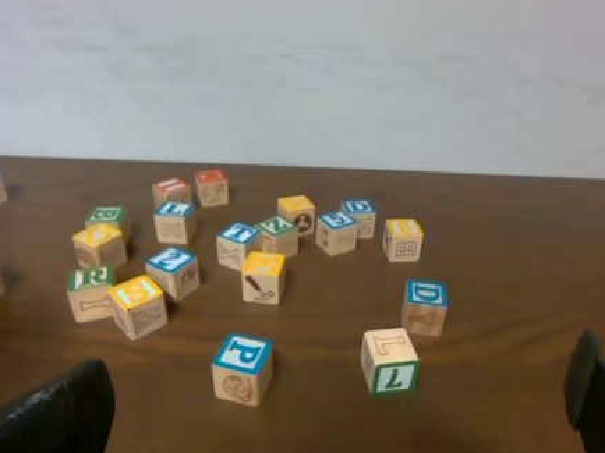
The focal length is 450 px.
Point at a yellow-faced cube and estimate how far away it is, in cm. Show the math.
Location: (138, 296)
Opposite edges: (128, 280), (150, 332)
Size in pixels = √((150 − 128)² + (332 − 280)²) = 56 px
True size ≈ 4.1 cm
Distance from the camera = focal length × true size ÷ size in pixels = 450 × 4.1 ÷ 56 = 32.9 cm
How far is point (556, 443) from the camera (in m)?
0.275
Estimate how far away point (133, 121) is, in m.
0.580
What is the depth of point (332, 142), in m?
0.612
